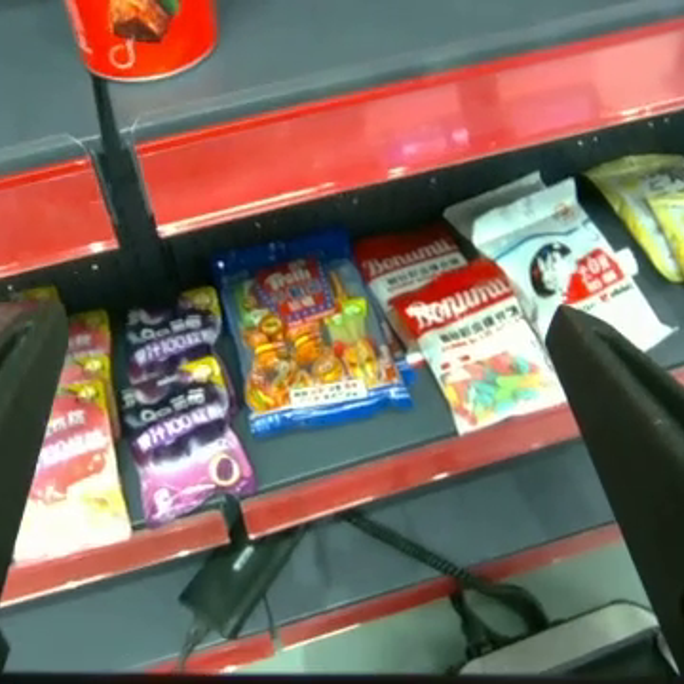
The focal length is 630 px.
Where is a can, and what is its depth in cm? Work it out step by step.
Location: (145, 38)
Opposite edges: (78, 40), (215, 40)
Apparent size = 215 - 78 = 137 px
Actual size ~ 6.1 cm
Depth = focal length * actual size / apparent size = 630 * 6.1 / 137 = 28.1 cm
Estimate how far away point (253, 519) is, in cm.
60.2
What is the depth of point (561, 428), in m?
0.642
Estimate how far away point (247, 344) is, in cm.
64.5
